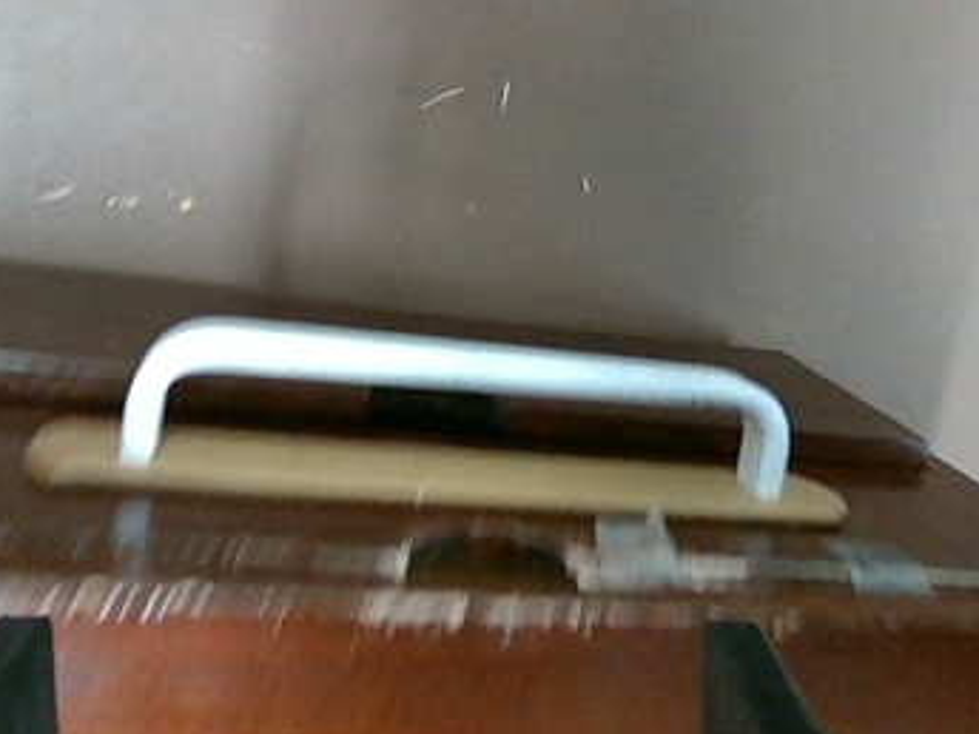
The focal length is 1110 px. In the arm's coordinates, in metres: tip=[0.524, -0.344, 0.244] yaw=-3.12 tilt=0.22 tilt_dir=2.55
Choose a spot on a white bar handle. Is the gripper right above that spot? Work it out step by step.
White bar handle: at (456, 379)
Spot straight below the gripper: (319, 371)
Error right in the picture ≈ 0.030 m
Error up in the picture ≈ 0.006 m
Picture right, in the arm's axes = (cos(yaw), sin(yaw)) = (cos(-3.12), sin(-3.12)) = (-1.000, -0.022)
Picture up, in the arm's axes = (-sin(yaw), cos(yaw)) = (0.022, -1.000)
Move = error right × picture right + error up × picture up = 0.030 × (-1.000, -0.022) + 0.006 × (0.022, -1.000) = (-0.030, -0.007) m
Goal = tip + move = (0.524, -0.344) + (-0.030, -0.007) = (0.494, -0.351) m
Length of the move = √((-0.030)² + (-0.007)²) = 0.031 m
Lined up (within 0.02 m)? 0.031 ≥ 0.02, so no
